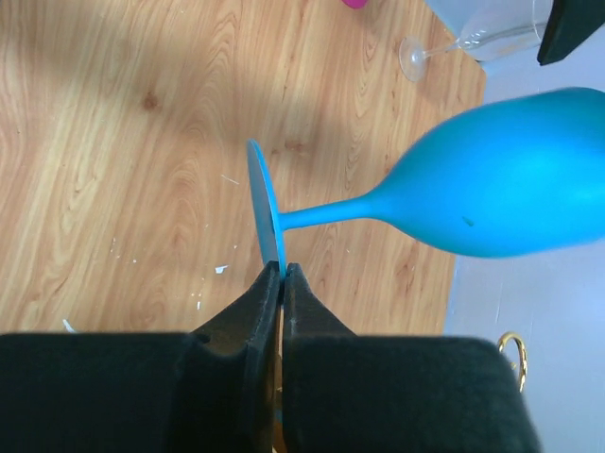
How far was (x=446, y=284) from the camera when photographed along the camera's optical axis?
676mm

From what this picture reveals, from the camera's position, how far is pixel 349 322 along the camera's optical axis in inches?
20.29

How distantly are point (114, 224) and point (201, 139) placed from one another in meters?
0.12

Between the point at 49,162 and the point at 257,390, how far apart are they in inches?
12.00

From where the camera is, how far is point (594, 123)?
6.05 inches

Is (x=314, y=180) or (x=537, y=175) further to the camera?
(x=314, y=180)

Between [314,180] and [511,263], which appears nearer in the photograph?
[314,180]

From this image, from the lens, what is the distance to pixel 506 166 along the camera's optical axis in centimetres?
15.0

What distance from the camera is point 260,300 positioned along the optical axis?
101 millimetres

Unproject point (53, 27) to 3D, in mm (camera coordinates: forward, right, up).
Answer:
(283, -191, 153)

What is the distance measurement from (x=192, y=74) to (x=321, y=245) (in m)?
0.25

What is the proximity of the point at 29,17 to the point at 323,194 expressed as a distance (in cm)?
32.8

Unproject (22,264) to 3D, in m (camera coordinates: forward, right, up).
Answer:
(0.278, -0.212, -0.031)

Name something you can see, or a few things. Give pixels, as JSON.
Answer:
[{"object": "blue wine glass", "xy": [510, 189]}, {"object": "clear glass", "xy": [459, 42]}]

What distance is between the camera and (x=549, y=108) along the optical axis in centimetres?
16.3

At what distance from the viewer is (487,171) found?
0.496 ft

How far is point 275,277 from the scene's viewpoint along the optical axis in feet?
0.41
